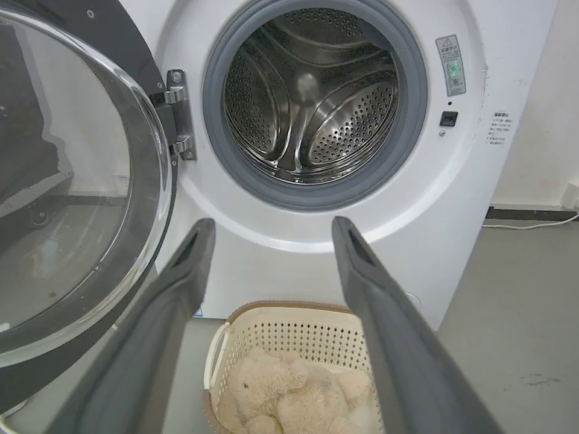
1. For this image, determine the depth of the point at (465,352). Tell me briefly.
That's 648 mm.
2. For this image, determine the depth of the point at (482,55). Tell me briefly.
That's 384 mm.
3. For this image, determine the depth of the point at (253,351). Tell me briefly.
That's 568 mm.
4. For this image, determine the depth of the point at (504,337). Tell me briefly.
That's 676 mm.
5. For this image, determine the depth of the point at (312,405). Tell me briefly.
That's 439 mm.
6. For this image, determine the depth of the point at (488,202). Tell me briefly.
That's 484 mm.
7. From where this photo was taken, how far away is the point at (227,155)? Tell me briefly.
It's 490 mm away.
